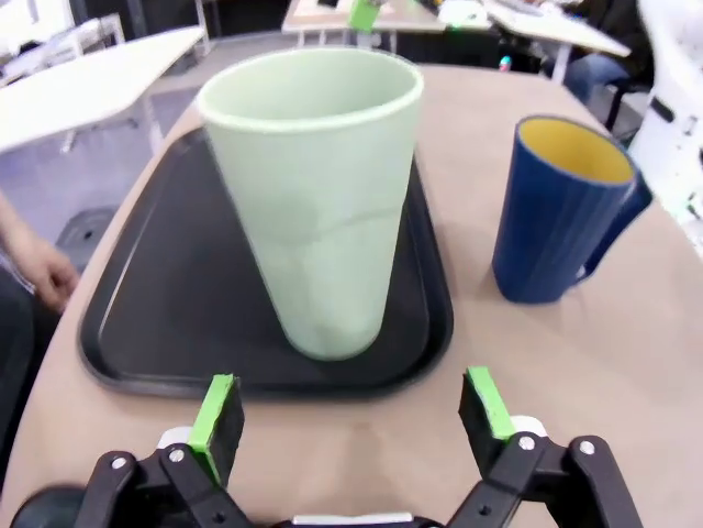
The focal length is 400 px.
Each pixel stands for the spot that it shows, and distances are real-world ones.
> Please estimate how far the spot at x=116, y=439 lies from the spot at x=495, y=199.
It comes to 35.8 cm.
> Which lies at the greater depth: the tumbler at x=320, y=210 or the mug at x=560, y=215?
I'd go with the mug.
> Out of the spot at x=121, y=183 and the spot at x=198, y=156, which is closer in?
It looks like the spot at x=198, y=156 is nearer.
> Distance of the spot at x=623, y=70 from the lens?
Looks like 181.2 cm.
> In the actual world, the tumbler at x=320, y=210 is how far from the mug at x=560, y=215?
That's roughly 13.5 cm.
> How distant is the spot at x=627, y=276 from the spot at x=631, y=439?
14.7 cm or so.
> Tell me the distance between the camera and the spot at x=495, y=199.
The spot at x=495, y=199 sits about 34.8 cm away.
> How far away from the viewer does the spot at x=627, y=276 sit?
Approximately 28.2 cm.
